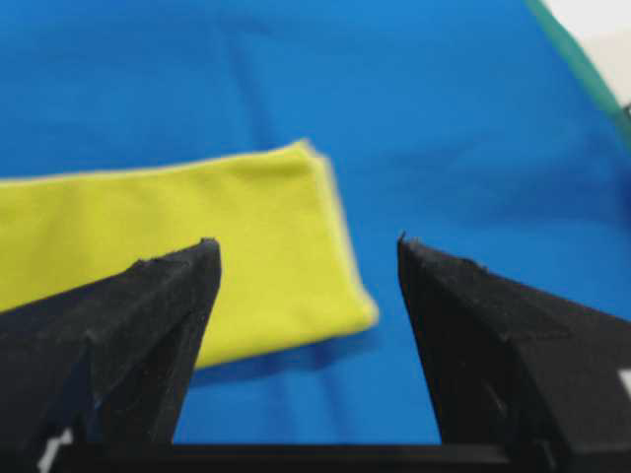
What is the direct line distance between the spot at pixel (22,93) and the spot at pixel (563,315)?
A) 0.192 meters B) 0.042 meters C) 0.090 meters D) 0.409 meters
D
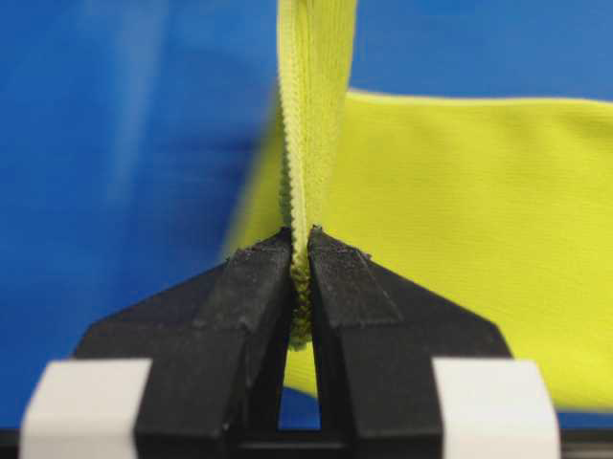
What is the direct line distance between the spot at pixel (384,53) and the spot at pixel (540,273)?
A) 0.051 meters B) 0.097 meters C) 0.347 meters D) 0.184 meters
B
